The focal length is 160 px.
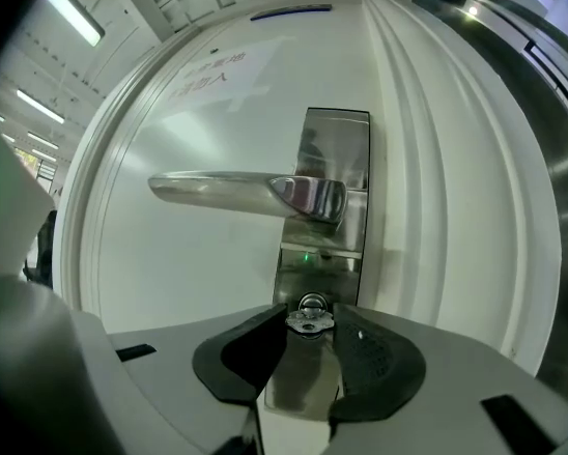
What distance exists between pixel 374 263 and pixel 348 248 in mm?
23

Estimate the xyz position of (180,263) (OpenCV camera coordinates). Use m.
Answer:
(-0.114, 0.039, 0.157)

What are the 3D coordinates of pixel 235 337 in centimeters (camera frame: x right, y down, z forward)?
(-2.3, 4.9, 6.1)

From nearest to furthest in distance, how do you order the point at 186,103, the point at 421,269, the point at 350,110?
the point at 421,269
the point at 350,110
the point at 186,103

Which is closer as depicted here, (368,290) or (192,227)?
(368,290)

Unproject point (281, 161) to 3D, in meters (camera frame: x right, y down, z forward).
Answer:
(-0.003, -0.063, 0.144)

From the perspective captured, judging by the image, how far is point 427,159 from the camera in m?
0.080

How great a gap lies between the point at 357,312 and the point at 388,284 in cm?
3.0

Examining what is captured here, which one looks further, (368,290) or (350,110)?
(350,110)

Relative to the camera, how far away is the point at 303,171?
0.419ft

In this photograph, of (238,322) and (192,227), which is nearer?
(238,322)

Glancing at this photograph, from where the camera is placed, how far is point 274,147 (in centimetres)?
14.9

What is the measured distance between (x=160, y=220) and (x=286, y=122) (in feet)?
0.636

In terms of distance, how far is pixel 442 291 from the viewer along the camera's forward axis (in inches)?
2.46

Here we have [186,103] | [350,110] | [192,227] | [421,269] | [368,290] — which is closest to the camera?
[421,269]

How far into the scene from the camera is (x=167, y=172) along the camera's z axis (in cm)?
19.3

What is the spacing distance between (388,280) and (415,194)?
0.207ft

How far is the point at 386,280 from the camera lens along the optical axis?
90 millimetres

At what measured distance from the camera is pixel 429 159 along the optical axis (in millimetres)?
79

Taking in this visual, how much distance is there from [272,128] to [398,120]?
12.7 cm

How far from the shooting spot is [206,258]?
148 mm

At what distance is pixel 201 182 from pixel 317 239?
0.083 metres

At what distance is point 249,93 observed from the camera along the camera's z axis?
0.596ft
